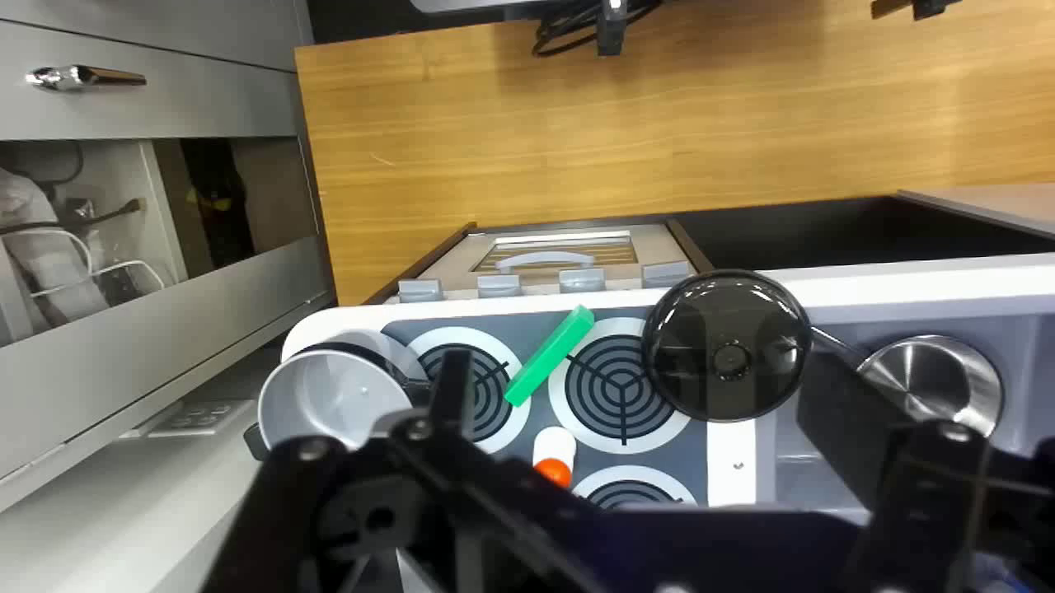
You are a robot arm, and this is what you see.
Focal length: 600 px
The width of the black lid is 119 millimeters.
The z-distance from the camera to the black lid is 444 millimeters.
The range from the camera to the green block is 444 millimeters.
